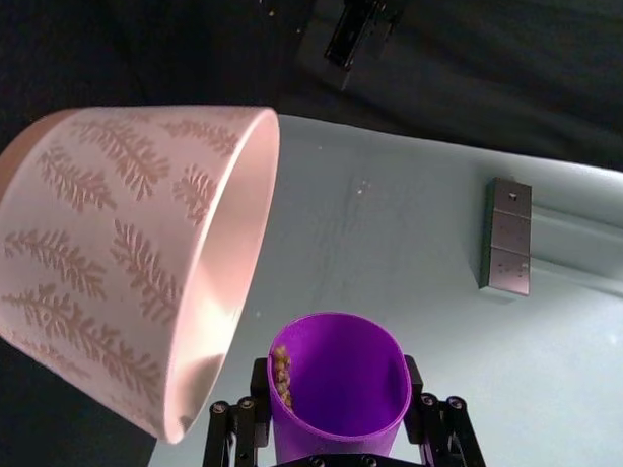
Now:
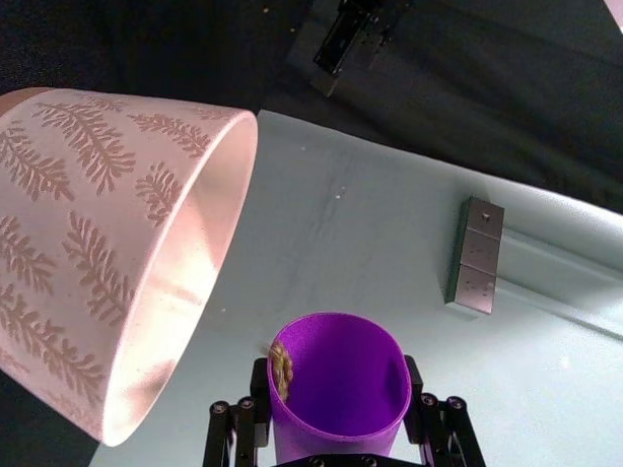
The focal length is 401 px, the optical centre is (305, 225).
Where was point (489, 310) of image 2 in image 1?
[526, 291]
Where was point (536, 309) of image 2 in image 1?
[576, 286]
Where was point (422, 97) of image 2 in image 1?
[435, 83]
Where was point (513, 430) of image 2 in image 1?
[565, 413]
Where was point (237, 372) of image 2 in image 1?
hidden
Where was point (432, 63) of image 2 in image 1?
[442, 47]
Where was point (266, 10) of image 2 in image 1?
[272, 13]
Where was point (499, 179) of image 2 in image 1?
[523, 157]
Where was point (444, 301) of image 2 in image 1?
[478, 285]
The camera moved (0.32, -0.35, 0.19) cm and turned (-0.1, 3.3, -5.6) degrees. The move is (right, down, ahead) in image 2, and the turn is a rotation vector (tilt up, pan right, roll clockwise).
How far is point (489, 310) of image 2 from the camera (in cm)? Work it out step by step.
Same point in image 1: (526, 291)
Lens distortion: small
With the camera's turn undone = (526, 291) rotated by (0.1, -3.3, 5.6) degrees = (490, 308)
Disparity in y = 308 - 310 = -2 px, too small to triangulate
Estimated depth ≈ 83.9 cm
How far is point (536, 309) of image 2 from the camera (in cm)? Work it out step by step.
Same point in image 1: (576, 286)
Lens distortion: small
With the camera's turn undone = (576, 286) rotated by (0.1, -3.3, 5.6) degrees = (537, 307)
Disparity in y = 307 - 309 = -2 px, too small to triangulate
Estimated depth ≈ 88.7 cm
